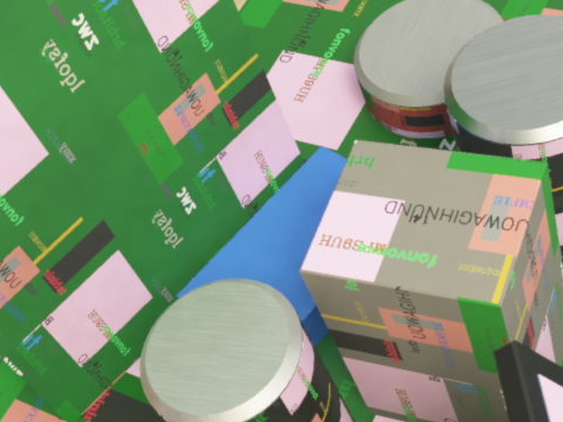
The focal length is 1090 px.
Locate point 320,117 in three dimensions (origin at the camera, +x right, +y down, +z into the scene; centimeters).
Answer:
(2.3, -5.4, 63.9)

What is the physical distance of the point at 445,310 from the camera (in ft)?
1.317

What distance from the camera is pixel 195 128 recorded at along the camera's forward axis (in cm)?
52.3

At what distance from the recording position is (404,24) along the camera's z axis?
2.012 feet

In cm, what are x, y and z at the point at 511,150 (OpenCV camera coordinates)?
(9.6, -2.5, 45.5)

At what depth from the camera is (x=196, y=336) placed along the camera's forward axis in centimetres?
42.0

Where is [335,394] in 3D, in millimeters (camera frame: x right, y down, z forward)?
(22, 76, 450)

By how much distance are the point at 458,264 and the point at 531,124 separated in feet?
0.274

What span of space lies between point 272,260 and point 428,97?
120 mm

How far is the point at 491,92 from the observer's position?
46.6 centimetres

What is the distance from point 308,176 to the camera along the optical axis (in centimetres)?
57.9

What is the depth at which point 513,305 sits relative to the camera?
0.401 meters

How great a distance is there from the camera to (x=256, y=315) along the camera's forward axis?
16.44 inches

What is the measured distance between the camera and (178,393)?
0.407 m
